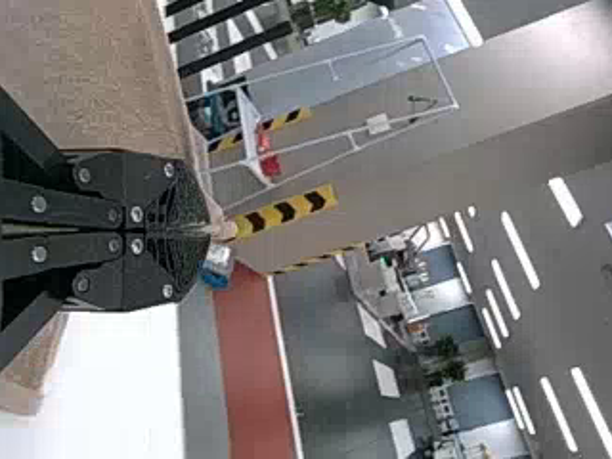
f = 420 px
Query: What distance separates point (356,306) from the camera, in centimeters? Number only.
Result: 680.3
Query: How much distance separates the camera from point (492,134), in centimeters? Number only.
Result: 213.5
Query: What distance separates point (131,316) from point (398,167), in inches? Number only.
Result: 77.8
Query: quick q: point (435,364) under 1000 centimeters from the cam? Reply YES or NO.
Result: NO
